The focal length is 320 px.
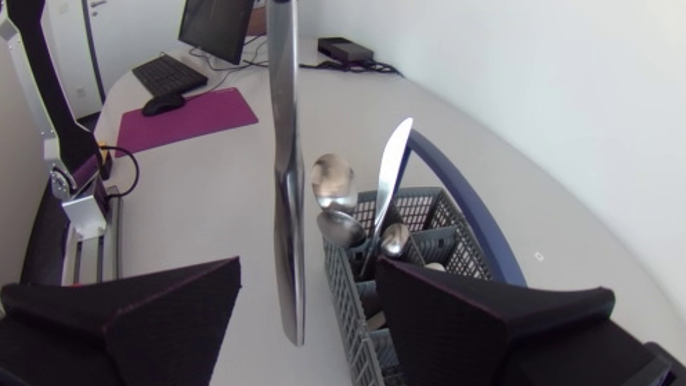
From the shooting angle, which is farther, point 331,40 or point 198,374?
point 331,40

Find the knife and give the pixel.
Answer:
(285,158)

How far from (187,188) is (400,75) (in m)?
0.83

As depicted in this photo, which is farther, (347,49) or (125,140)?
(347,49)

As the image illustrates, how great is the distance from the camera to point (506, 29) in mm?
644

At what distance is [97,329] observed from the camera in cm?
3.5

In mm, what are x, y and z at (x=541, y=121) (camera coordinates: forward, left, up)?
(650, -494, 170)

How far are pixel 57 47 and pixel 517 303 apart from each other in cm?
308.2

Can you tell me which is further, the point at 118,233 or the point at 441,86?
the point at 441,86

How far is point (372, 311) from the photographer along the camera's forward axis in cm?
31.6

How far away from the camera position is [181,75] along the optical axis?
87.8 cm

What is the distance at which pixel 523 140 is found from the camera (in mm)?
714

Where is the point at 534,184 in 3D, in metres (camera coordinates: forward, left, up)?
(0.620, -0.437, 0.015)

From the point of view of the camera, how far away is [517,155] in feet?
2.33

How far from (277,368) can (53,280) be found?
1537mm

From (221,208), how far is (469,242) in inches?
14.63

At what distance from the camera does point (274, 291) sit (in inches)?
15.00

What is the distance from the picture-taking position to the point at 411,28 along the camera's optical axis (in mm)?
934
